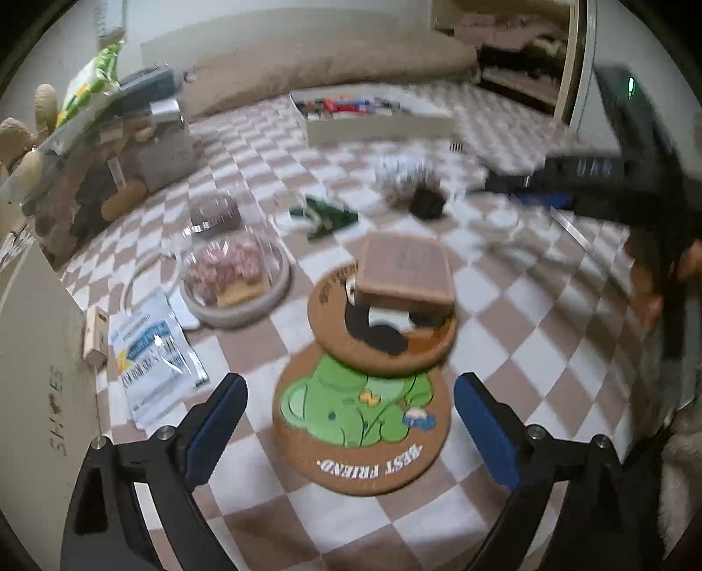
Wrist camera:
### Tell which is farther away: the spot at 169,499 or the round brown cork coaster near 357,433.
the round brown cork coaster near 357,433

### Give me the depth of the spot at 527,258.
21.1 cm

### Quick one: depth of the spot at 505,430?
6.6 cm

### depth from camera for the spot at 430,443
11.9 cm

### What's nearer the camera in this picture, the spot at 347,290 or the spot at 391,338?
the spot at 391,338

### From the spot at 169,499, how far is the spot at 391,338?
13.3 cm

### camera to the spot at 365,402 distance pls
13.4 cm

